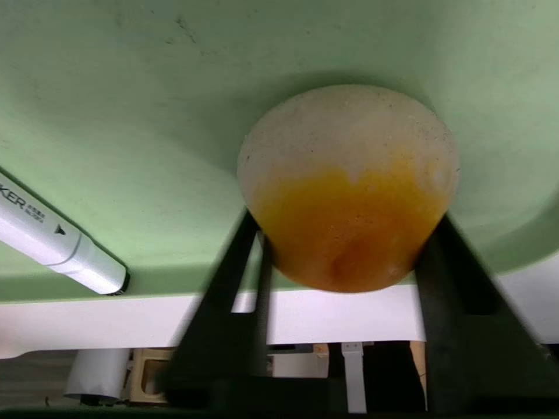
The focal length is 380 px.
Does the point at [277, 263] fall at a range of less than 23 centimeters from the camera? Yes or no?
yes
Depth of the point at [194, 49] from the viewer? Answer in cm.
~8.8 centimeters
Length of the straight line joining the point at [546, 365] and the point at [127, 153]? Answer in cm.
~11.6 centimeters
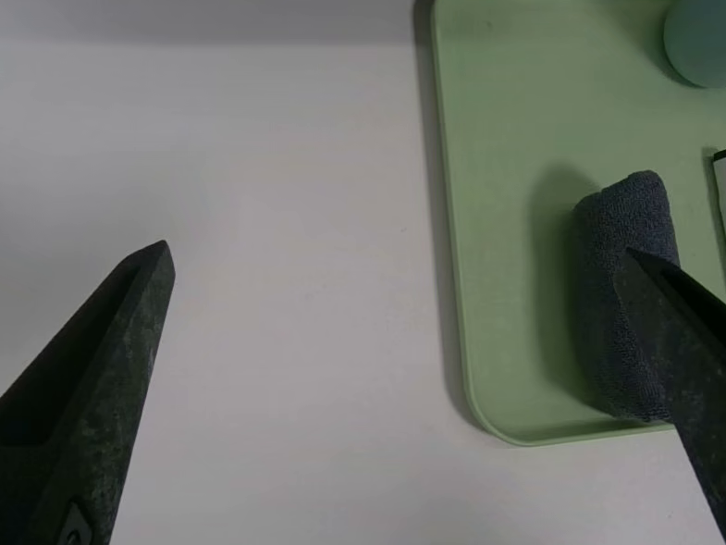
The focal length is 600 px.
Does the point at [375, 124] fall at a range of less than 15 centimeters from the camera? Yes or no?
no
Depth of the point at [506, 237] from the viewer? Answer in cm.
~33.4 centimeters
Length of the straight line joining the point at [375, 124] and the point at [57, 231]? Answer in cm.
~17.1 centimeters
